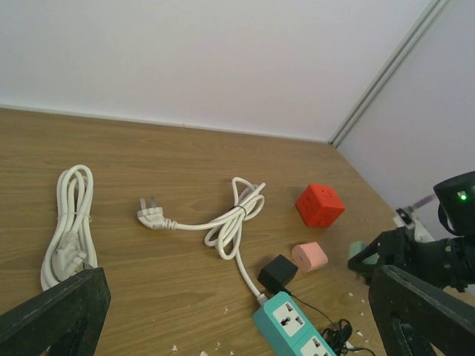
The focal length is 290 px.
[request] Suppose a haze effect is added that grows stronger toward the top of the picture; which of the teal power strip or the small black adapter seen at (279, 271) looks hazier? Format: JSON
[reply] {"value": "the small black adapter"}
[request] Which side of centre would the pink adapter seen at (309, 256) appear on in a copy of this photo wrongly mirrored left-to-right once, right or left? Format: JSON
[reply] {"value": "left"}
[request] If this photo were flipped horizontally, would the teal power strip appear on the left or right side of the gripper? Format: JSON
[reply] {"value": "left"}
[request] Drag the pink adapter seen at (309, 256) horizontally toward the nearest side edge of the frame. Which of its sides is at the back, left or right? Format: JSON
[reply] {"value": "left"}
